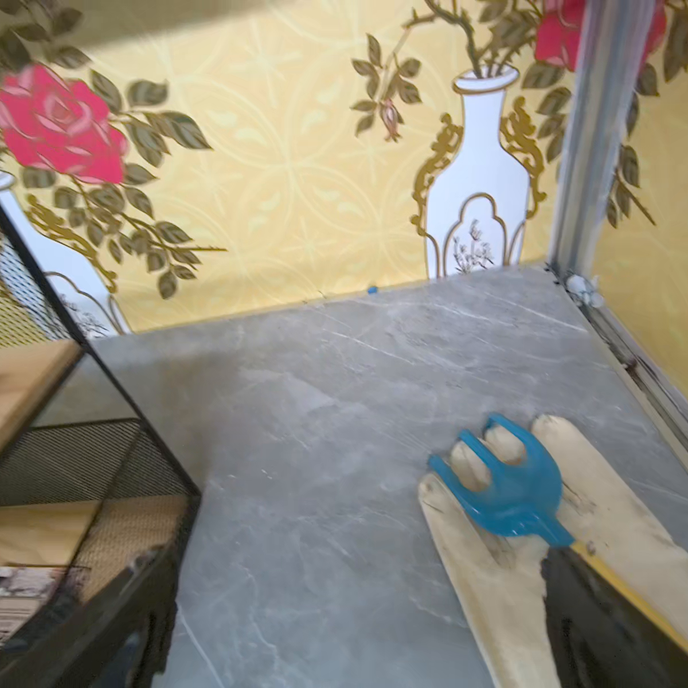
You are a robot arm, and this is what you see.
How far ahead along the tool axis is the blue hand rake located at column 510, row 488 from the TCP (inches)?
Still 5.2 inches.
What is the forward (approach-axis) distance from the jaw tips to the beige glove located at column 623, row 535 (inches)?
Close to 4.2 inches.
Tell me which way, left or right, the TCP should go for the blue hand rake located at column 510, row 488.
Right!
